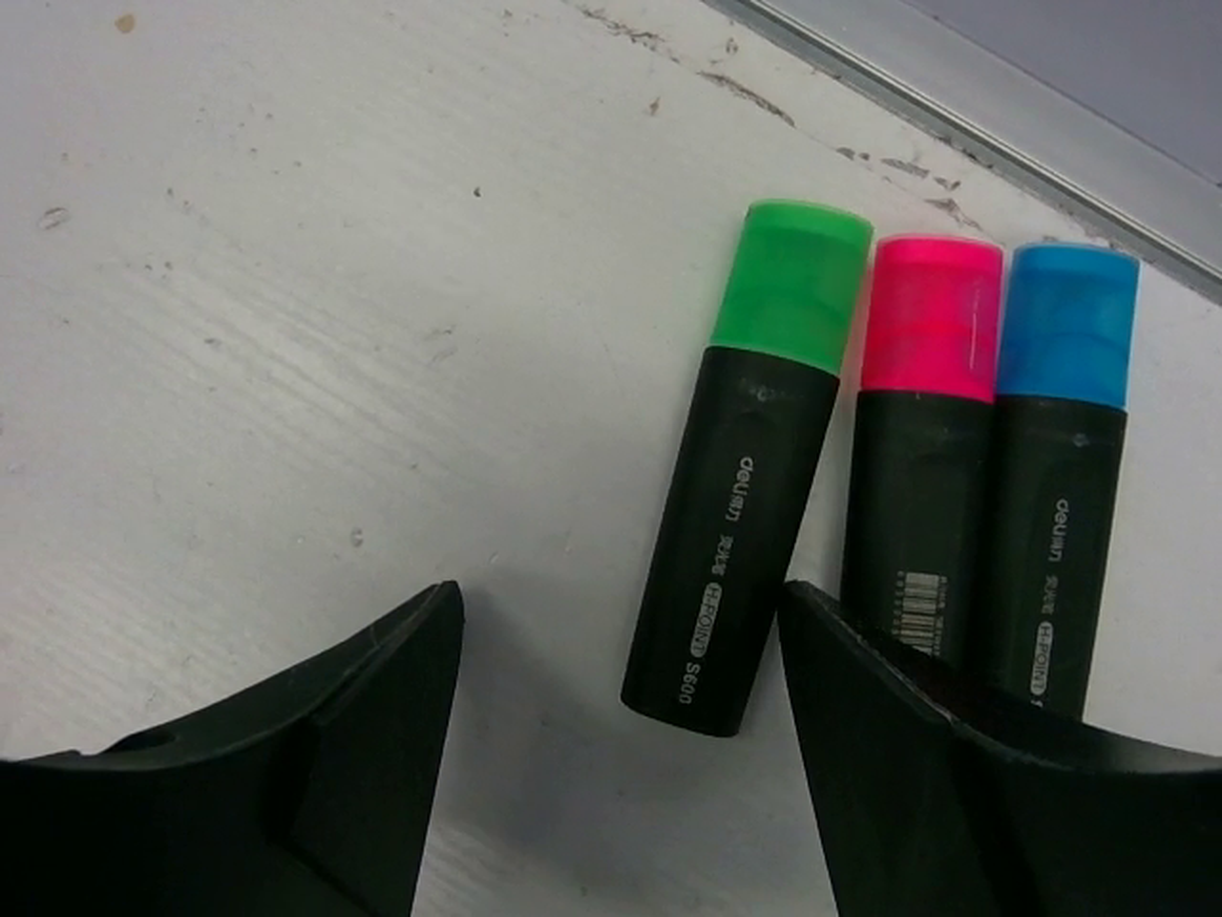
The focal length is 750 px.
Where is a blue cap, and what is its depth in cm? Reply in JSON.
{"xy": [1070, 321], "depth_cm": 15.0}
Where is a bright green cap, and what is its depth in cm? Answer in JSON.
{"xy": [785, 283], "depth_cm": 14.7}
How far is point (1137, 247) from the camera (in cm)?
17.7
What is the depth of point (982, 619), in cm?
14.9
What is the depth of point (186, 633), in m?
0.150
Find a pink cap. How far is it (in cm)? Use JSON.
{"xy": [932, 316], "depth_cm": 14.8}
